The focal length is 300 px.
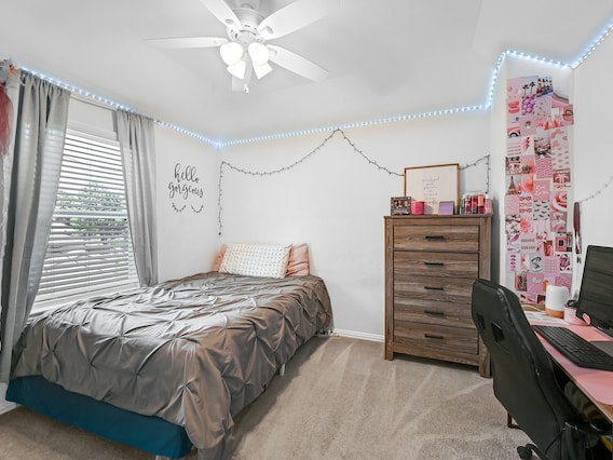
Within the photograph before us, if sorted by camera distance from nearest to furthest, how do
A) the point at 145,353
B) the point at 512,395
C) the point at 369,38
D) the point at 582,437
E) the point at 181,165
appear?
the point at 582,437, the point at 512,395, the point at 145,353, the point at 369,38, the point at 181,165

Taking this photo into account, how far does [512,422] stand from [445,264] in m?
1.07

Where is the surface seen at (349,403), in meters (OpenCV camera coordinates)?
(0.28, 1.14, 1.94)

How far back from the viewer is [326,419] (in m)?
1.78

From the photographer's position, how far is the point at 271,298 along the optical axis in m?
2.22

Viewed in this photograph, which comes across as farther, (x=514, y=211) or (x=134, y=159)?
(x=134, y=159)

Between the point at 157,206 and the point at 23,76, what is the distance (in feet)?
4.29

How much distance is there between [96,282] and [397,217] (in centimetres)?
254

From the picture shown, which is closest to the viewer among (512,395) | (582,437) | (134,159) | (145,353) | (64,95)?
(582,437)

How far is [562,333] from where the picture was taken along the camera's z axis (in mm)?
1329

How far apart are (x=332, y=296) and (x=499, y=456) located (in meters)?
1.89

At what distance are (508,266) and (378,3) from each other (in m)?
1.83

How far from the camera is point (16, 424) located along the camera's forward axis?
1.77 meters

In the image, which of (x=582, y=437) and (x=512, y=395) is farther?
(x=512, y=395)

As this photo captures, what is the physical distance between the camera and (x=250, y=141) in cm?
360

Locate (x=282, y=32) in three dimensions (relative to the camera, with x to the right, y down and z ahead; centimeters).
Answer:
(-12, -97, 146)

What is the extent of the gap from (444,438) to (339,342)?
1.42 m

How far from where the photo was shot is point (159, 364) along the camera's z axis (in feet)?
4.53

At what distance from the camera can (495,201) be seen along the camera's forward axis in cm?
240

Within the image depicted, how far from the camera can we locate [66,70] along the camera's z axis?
200 cm

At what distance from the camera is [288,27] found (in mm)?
1417

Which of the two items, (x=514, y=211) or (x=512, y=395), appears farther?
(x=514, y=211)

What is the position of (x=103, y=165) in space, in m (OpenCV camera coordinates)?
(-1.68, -0.53, 2.47)
